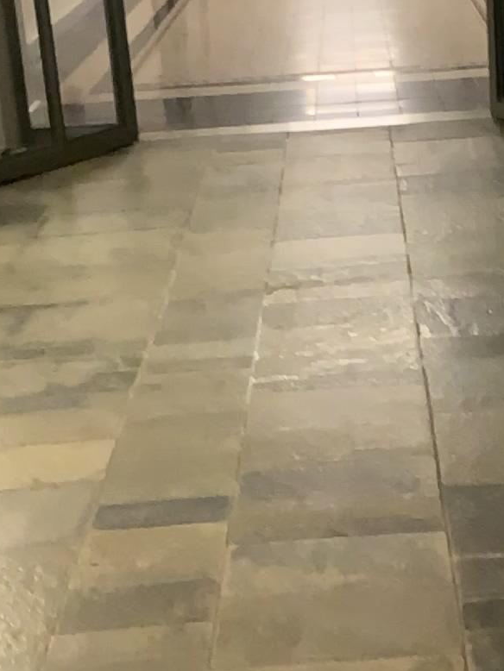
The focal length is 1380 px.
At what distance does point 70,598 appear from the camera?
2.82 m

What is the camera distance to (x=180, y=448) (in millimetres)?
3359

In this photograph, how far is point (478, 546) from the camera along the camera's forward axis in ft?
9.29

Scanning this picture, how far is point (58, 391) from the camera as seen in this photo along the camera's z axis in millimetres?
3744

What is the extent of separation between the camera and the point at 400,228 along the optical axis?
469 centimetres

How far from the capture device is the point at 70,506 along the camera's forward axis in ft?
10.3

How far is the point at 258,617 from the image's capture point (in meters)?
2.69

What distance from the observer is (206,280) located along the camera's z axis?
4.42 meters
